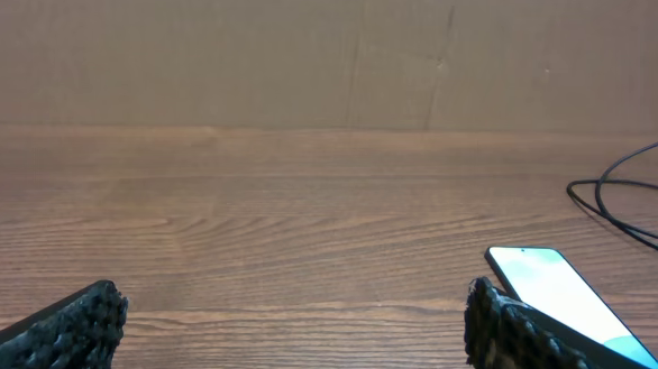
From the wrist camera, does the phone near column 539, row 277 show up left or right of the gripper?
Right.
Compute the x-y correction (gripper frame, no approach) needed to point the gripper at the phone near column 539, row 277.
Right 224 millimetres, down 164 millimetres.
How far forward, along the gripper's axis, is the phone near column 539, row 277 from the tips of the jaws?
189 millimetres.
